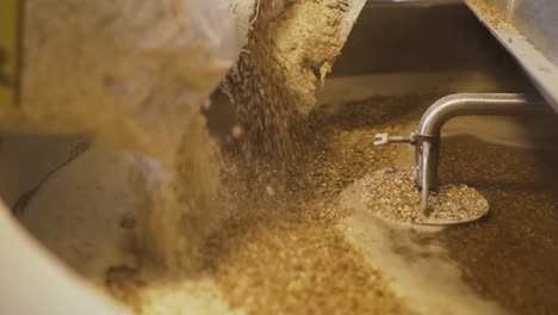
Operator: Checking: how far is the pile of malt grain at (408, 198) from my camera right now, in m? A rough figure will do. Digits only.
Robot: 1.7
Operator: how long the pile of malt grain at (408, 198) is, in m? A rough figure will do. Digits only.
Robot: 0.2
